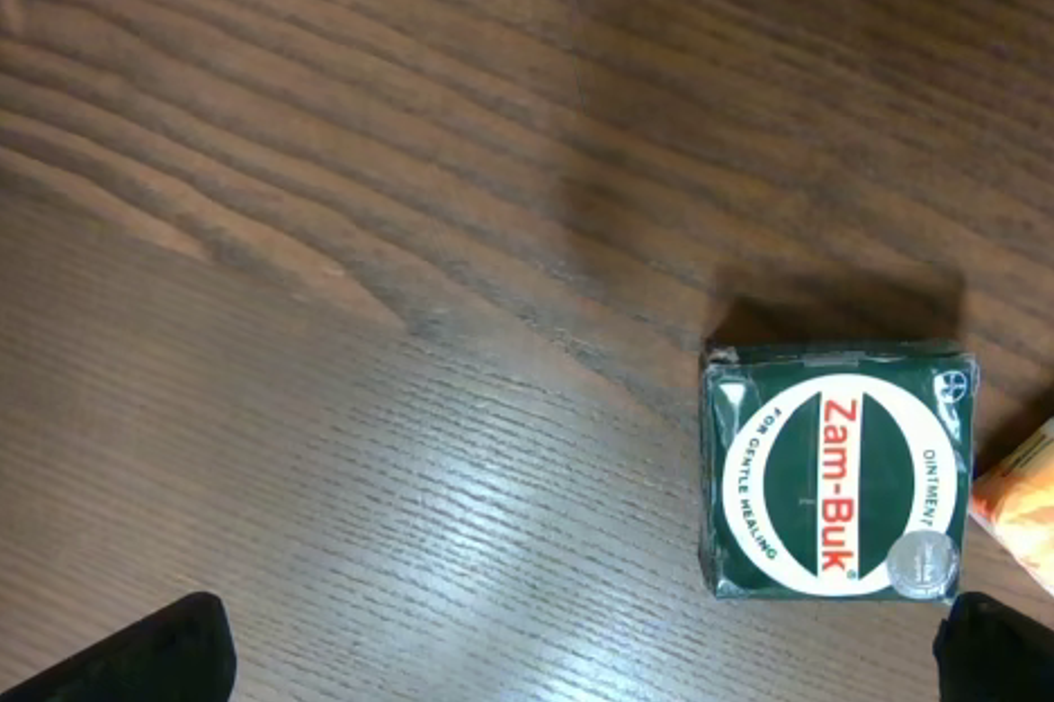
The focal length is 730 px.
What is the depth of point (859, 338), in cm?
19.3
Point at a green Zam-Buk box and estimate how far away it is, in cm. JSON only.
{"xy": [834, 421], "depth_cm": 17.2}
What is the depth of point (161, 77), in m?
0.200
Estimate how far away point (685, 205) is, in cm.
19.1
